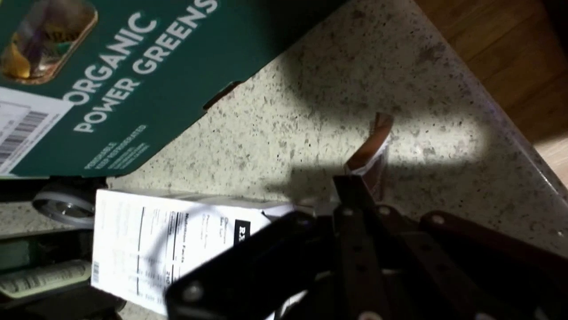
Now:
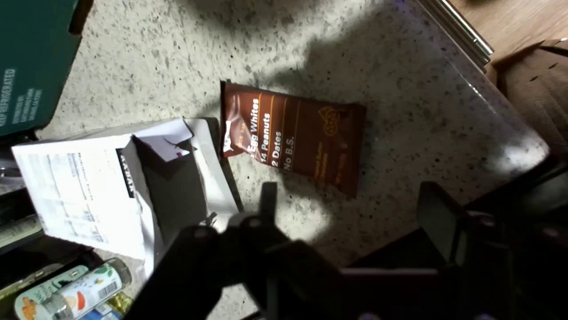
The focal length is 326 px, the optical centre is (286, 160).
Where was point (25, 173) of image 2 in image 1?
[102, 218]
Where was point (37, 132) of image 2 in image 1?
[108, 179]
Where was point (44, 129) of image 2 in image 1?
[119, 177]
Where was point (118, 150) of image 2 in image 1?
[238, 221]
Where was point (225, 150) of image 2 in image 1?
hidden
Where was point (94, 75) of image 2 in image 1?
[205, 145]
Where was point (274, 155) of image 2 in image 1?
hidden
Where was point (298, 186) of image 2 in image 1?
hidden
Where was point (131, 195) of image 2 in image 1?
hidden
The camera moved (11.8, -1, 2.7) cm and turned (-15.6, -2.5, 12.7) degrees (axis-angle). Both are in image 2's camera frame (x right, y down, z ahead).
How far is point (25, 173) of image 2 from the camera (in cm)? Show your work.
Match in image 1: (102, 218)
Lens distortion: small
Corrected for the turn = (102, 218) rotated by (15.6, 2.5, -12.7) degrees = (131, 165)
Shift in x = 131 - 25 = 106 px
Pixels from centre = 131 - 286 = -155 px
Depth = (focal length * move right - pixels from centre * move ahead) / shift = (326 * 11.8 - (-155) * 2.7) / 106 = (3846.8 - (-418.5)) / 106 = 4265.3 / 106 = 40.2 cm
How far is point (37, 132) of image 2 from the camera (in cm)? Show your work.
Match in image 1: (108, 179)
Lens distortion: small
Corrected for the turn = (108, 179) rotated by (15.6, 2.5, -12.7) degrees = (124, 128)
Shift in x = 124 - 37 = 87 px
Pixels from centre = 124 - 286 = -162 px
Depth = (focal length * move right - pixels from centre * move ahead) / shift = (326 * 11.8 - (-162) * 2.7) / 87 = (3846.8 - (-437.4)) / 87 = 4284.2 / 87 = 49.2 cm
